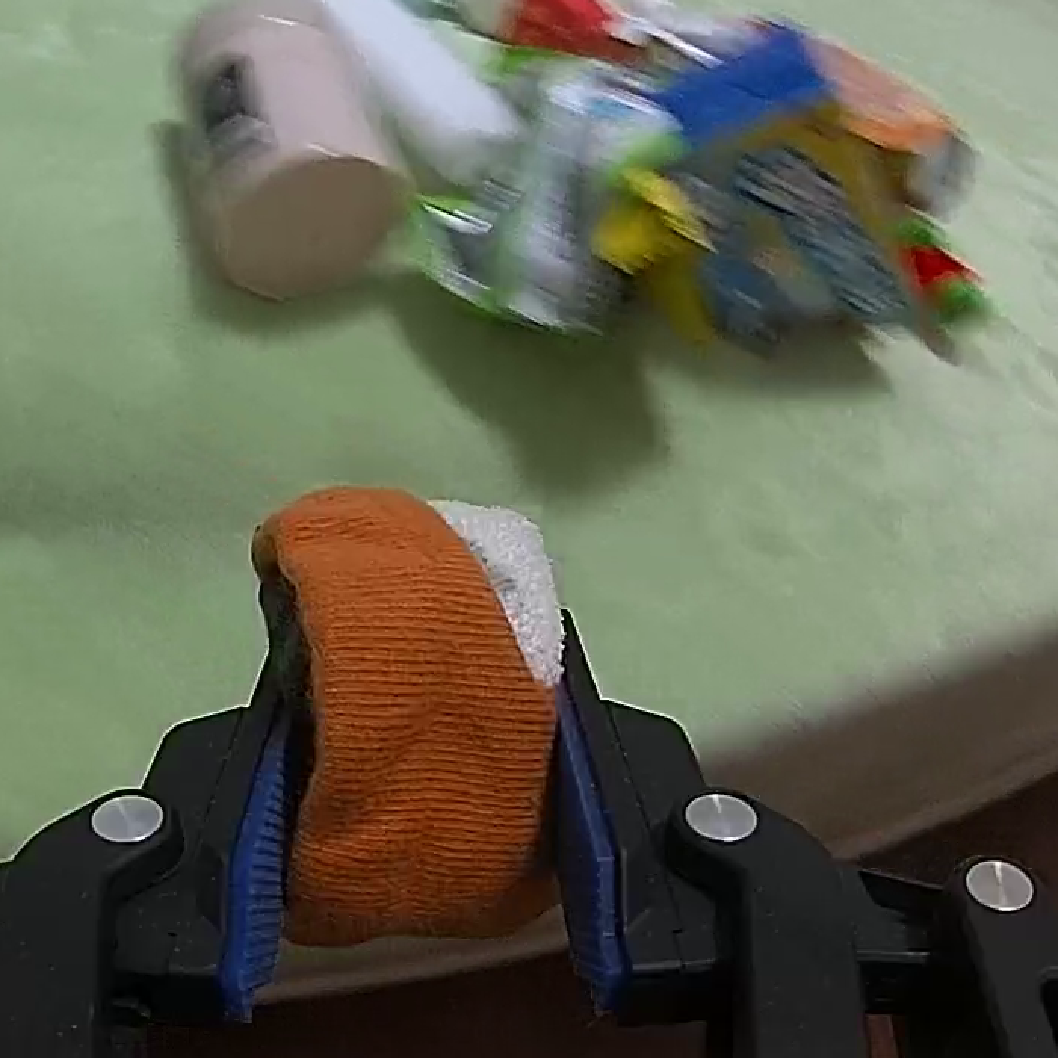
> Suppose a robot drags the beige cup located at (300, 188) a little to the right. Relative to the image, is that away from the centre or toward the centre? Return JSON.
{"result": "toward the centre"}
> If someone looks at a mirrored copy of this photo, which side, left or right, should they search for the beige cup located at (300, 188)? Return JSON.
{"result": "right"}
